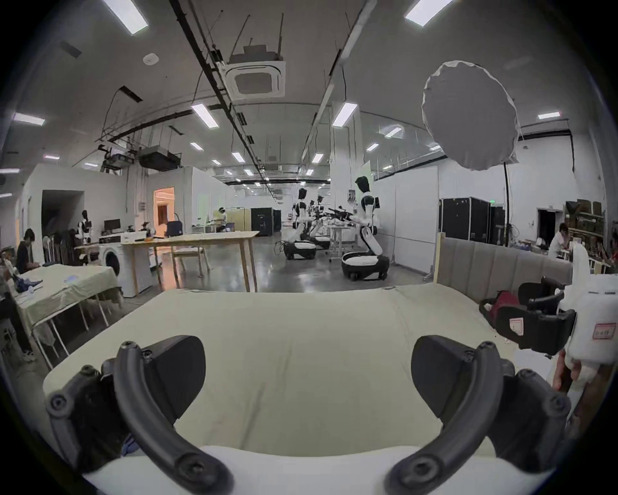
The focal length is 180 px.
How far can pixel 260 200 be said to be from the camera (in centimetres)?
787.0

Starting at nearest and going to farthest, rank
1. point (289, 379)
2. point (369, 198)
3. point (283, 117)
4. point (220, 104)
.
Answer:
point (289, 379) → point (369, 198) → point (220, 104) → point (283, 117)

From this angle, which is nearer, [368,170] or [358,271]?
[358,271]

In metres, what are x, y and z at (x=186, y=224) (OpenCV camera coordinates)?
(-4.638, -0.913, 5.869)

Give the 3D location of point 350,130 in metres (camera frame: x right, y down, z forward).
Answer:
(1.410, -4.080, 5.417)

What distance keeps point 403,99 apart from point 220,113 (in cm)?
619.6

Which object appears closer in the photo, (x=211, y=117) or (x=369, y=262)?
(x=369, y=262)

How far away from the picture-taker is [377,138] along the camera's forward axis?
7.059 meters

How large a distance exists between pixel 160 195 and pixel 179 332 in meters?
7.926

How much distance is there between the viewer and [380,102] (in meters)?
4.601

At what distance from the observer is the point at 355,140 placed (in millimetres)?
5486

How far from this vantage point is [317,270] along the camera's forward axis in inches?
123.69

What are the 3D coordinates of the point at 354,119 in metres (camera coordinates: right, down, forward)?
(1.583, -4.551, 5.313)

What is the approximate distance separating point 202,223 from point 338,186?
546.1 centimetres

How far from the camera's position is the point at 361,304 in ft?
3.061

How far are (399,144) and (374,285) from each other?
26.844ft

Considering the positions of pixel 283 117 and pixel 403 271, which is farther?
pixel 283 117

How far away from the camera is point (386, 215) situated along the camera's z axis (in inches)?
135.90

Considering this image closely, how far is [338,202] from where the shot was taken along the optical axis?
5.840 m

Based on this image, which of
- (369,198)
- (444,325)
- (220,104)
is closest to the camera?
(444,325)

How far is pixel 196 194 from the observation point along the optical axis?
19.892 ft

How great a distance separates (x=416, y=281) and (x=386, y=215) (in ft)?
5.160

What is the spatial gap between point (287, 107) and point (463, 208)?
6278mm
